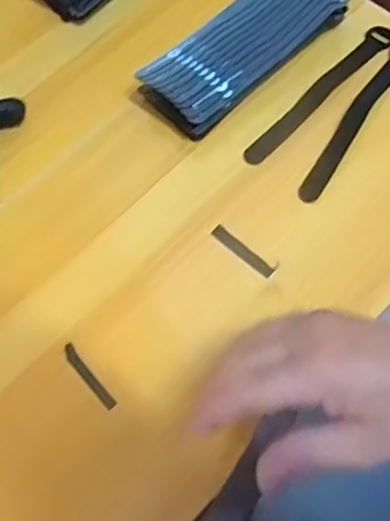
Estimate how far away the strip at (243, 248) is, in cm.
48.6
